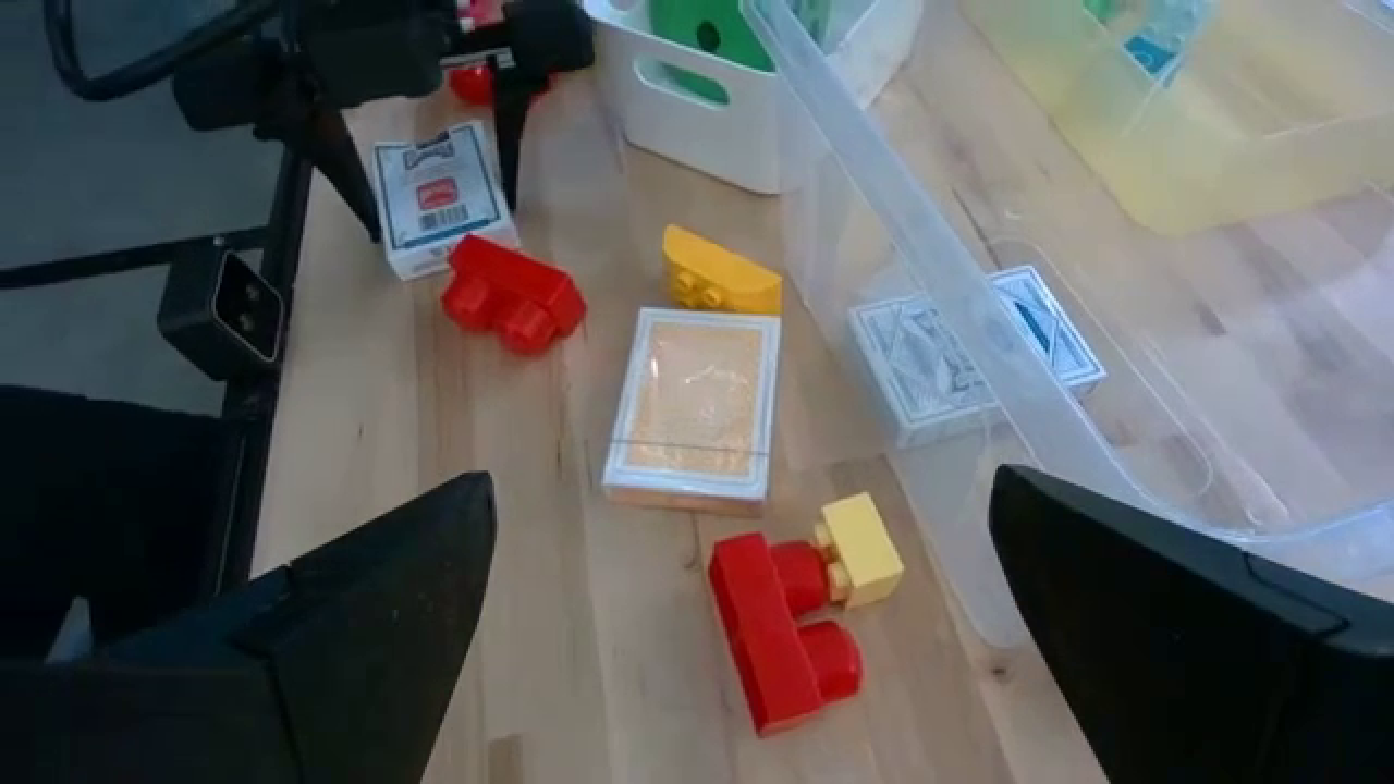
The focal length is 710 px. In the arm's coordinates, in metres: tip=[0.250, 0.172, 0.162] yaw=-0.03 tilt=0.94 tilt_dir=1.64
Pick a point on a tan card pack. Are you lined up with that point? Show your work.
Tan card pack: at (695, 403)
Spot straight below the gripper: (785, 688)
Error right in the picture ≈ -0.031 m
Error up in the picture ≈ 0.116 m
Picture right, in the arm's axes = (cos(yaw), sin(yaw)) = (cos(-0.03), sin(-0.03)) = (1.000, -0.030)
Picture up, in the arm's axes = (-sin(yaw), cos(yaw)) = (0.030, 1.000)
Move = error right * picture right + error up * picture up = -0.031 * (1.000, -0.030) + 0.116 * (0.030, 1.000) = (-0.028, 0.117) m
New position = tip + move = (0.250, 0.172) + (-0.028, 0.117) = (0.222, 0.289) m
Length of the move = sqrt((-0.028)^2 + 0.117^2) = 0.120 m
Lined up (within 0.02 m)? 0.120 >= 0.02, so no
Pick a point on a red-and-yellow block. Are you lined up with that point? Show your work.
Red-and-yellow block: at (791, 610)
Spot straight below the gripper: (785, 688)
Error right in the picture ≈ 0.003 m
Error up in the picture ≈ 0.028 m
Picture right, in the arm's axes = (cos(yaw), sin(yaw)) = (cos(-0.03), sin(-0.03)) = (1.000, -0.030)
Picture up, in the arm's axes = (-sin(yaw), cos(yaw)) = (0.030, 1.000)
Move = error right * picture right + error up * picture up = 0.003 * (1.000, -0.030) + 0.028 * (0.030, 1.000) = (0.004, 0.028) m
New position = tip + move = (0.250, 0.172) + (0.004, 0.028) = (0.254, 0.200) m
Length of the move = sqrt(0.004^2 + 0.028^2) = 0.028 m
Lined up (within 0.02 m)? 0.028 >= 0.02, so no
